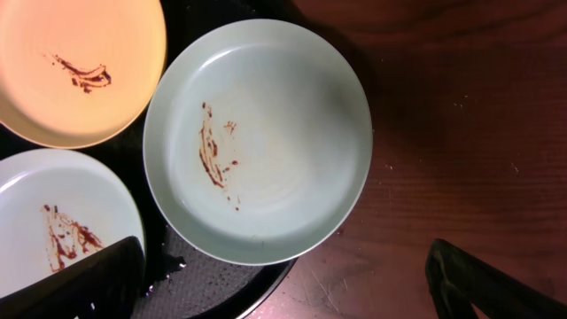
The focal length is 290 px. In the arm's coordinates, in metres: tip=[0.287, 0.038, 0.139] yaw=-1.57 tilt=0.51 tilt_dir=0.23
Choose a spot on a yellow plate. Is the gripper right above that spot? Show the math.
Yellow plate: at (83, 47)
Going straight down, the gripper lands at: (301, 217)
Offset right in the picture: about -0.189 m
Offset up in the picture: about 0.140 m
Picture right, in the arm's axes = (cos(yaw), sin(yaw)) = (cos(-1.57), sin(-1.57)) = (0.001, -1.000)
Picture up, in the arm's axes = (-sin(yaw), cos(yaw)) = (1.000, 0.001)
Move = offset right * picture right + offset up * picture up = -0.189 * (0.001, -1.000) + 0.140 * (1.000, 0.001) = (0.140, 0.189) m
New position = tip + move = (0.287, 0.038) + (0.140, 0.189) = (0.427, 0.227) m
Distance to move = sqrt(0.140^2 + 0.189^2) = 0.235 m
Lined up (within 0.02 m)? 0.235 >= 0.02, so no
